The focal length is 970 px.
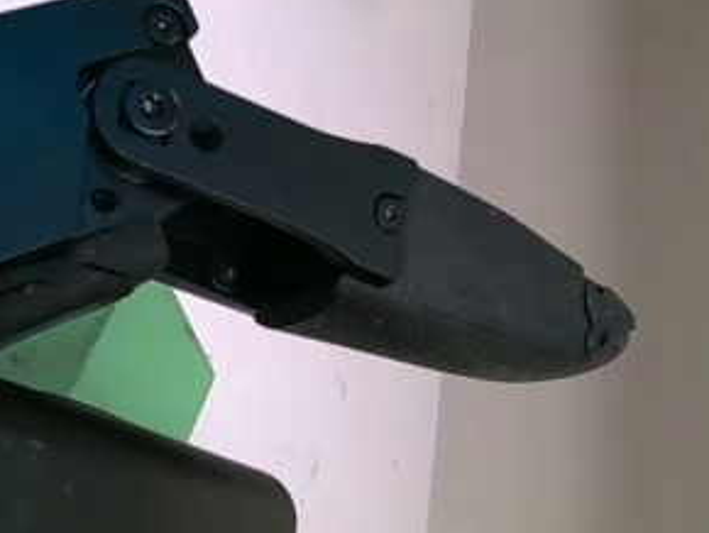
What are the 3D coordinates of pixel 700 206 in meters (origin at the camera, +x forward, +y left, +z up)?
(0.629, -0.211, 0.037)

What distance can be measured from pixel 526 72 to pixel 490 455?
0.273 meters

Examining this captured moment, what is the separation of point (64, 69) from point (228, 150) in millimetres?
17

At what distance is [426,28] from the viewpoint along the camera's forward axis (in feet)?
1.944

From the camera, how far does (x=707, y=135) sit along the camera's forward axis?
64.6 centimetres

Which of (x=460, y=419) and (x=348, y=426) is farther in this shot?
(x=460, y=419)

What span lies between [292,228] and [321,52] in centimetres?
34.2

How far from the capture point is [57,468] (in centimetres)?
7.0

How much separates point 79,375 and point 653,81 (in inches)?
22.33

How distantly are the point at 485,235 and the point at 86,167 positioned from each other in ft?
0.143

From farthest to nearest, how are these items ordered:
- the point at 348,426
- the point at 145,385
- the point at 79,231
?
the point at 348,426
the point at 145,385
the point at 79,231

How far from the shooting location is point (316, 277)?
97 mm

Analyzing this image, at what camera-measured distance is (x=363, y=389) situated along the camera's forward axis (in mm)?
470

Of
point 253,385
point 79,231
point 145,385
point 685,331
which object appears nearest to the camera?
point 79,231

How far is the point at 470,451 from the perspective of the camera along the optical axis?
0.594 metres

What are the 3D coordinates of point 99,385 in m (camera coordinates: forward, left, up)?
(0.189, 0.051, -0.024)

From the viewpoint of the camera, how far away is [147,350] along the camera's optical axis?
7.96 inches

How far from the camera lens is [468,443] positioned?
1.958ft

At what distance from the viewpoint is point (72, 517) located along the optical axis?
71 mm

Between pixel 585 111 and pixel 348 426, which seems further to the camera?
pixel 585 111

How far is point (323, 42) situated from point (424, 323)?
1.120ft

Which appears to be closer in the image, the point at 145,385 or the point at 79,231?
the point at 79,231

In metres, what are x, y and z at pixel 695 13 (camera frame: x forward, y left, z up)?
(0.685, -0.228, 0.172)
